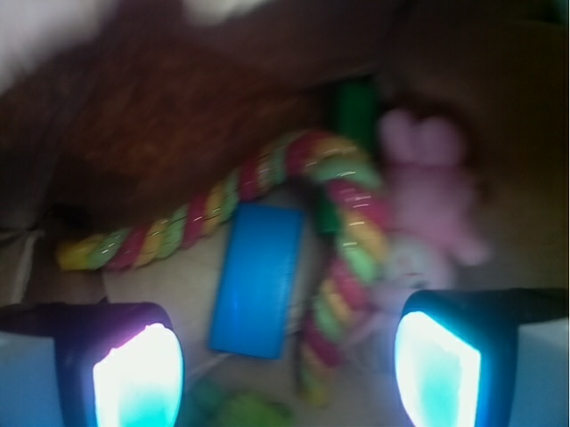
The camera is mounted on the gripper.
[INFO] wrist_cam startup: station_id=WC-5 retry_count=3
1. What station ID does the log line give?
WC-5
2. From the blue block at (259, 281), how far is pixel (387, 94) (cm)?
9.9 centimeters
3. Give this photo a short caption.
Gripper above a jumble of colourful objects
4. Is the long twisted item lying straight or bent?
Bent in a curve
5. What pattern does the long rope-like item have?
It has spiralling stripes of pinkish red, yellow and green.
